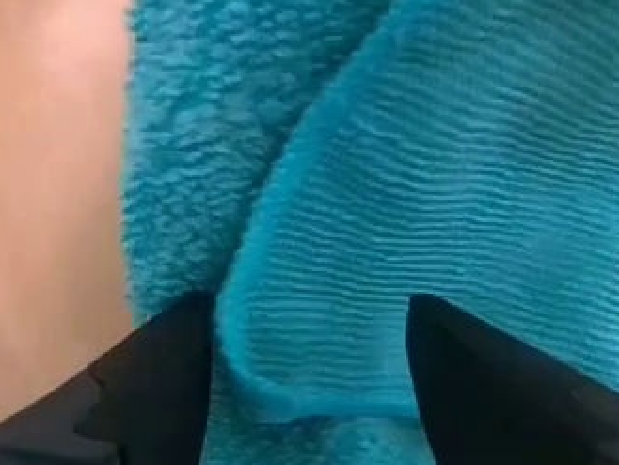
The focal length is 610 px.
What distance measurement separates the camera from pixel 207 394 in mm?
98

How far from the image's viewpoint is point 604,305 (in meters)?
0.124

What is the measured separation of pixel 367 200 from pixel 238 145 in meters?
0.025

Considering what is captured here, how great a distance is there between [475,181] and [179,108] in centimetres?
5.3

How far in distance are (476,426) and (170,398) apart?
0.041 metres

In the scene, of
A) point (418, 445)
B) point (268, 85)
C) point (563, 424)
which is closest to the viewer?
point (563, 424)

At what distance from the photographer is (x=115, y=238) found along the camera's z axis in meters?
0.143

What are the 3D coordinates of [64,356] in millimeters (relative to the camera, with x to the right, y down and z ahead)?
(-51, 26, 124)

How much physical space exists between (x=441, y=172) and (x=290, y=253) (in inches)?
1.16

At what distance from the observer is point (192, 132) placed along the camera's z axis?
0.094m

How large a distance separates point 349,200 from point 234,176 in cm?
2.0

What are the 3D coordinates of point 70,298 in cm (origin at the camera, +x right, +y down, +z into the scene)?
(-5.3, 1.5, 13.0)

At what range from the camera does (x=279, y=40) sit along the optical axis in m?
0.091

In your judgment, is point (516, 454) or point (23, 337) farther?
point (23, 337)

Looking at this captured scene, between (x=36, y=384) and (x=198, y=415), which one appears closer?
(x=198, y=415)

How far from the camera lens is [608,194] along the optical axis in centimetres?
11.9

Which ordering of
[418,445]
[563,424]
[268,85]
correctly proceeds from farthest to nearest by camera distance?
[418,445] > [268,85] > [563,424]

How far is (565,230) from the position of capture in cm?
12.0

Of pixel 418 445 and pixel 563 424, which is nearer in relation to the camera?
pixel 563 424

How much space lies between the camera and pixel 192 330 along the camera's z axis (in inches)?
3.72

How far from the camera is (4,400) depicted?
0.115 m

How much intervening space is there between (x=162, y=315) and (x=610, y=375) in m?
0.089

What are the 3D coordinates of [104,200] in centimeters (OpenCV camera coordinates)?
(-5.1, -0.8, 14.6)
